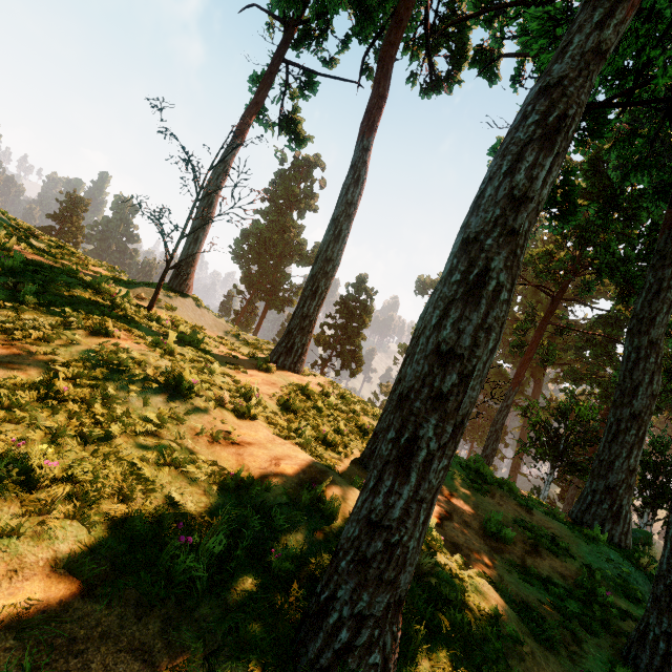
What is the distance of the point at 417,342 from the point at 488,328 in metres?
0.57

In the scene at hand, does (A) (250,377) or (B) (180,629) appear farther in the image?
(A) (250,377)

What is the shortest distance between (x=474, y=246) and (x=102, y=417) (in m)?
4.81

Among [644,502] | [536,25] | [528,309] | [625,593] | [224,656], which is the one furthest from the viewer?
[528,309]

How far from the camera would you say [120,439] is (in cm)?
411

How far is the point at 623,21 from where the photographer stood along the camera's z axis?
2809 mm

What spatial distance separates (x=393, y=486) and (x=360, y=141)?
14.9 meters

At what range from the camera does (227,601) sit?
9.61 feet

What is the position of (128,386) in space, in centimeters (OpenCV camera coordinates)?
(-321, 79, 520)

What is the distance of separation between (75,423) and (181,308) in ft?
36.7

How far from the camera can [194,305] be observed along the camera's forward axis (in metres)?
15.4

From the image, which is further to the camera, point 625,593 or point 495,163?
point 625,593

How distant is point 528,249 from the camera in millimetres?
58312

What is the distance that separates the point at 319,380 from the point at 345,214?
7.00m

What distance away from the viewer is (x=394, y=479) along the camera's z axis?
2.64m

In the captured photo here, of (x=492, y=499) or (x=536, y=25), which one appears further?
(x=492, y=499)

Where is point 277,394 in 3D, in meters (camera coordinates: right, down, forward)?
(-1.75, 1.75, 10.09)

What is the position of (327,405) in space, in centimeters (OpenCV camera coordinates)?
(-29, 229, 1103)

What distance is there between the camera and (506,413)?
26484 mm

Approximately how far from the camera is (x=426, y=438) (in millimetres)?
2590

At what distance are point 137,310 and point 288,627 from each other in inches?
393

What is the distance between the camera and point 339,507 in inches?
167

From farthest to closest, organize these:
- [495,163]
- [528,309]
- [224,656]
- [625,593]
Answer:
[528,309] > [625,593] > [495,163] > [224,656]
